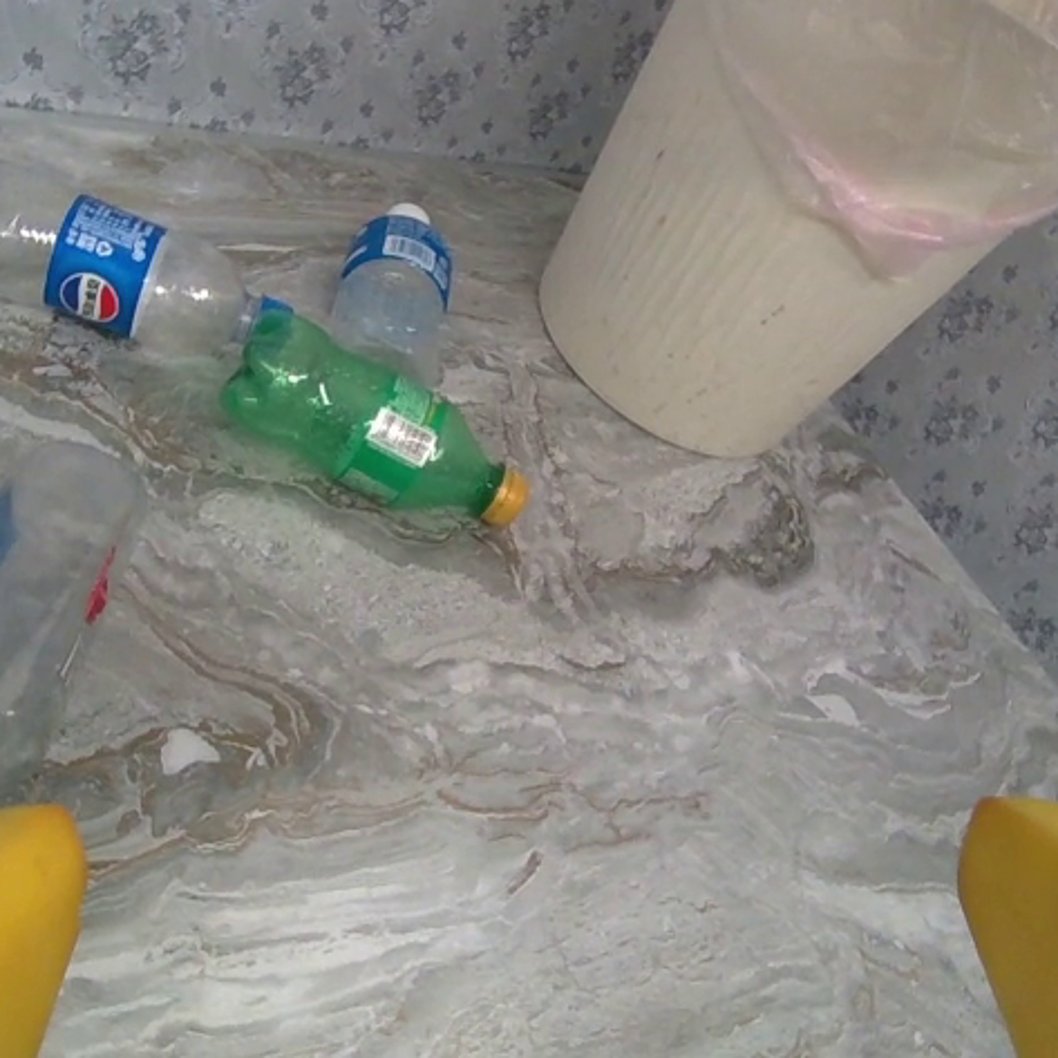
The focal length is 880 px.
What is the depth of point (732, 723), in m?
0.47
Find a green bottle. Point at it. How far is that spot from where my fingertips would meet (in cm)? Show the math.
Where the fingertips would meet: at (517, 852), depth ≈ 9.3 cm
Green bottle: at (318, 399), depth ≈ 40.9 cm
Forward = object depth - fingertip depth = 40.9 - 9.3 = 31.6 cm
Right of the fingertips ≈ -8.8 cm
Down from the fingertips ≈ -9.2 cm
Straight-line distance = sqrt(forward^2 + right^2 + down^2) = sqrt(31.6^2 + (-8.8)^2 + (-9.2)^2) = 34.1 cm
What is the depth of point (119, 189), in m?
0.52
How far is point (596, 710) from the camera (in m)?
0.44
